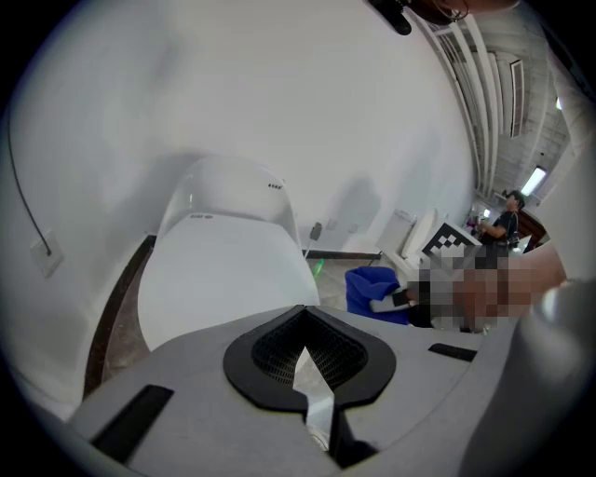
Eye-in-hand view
[request] Is the surface at 376,209 or the surface at 288,259 the nearer one?
[reply] the surface at 288,259
[request] From this vantage point, how far off is the surface at 222,194?
[reply] around 417 mm
[request] From the camera's point of view, is the surface at 197,147 or the surface at 257,252 farther away?
[reply] the surface at 197,147
[request] What is the depth value of the surface at 265,132?
[reply] around 614 mm
[request] What's the z-distance of the surface at 296,259 from the camera?
[reply] around 399 mm
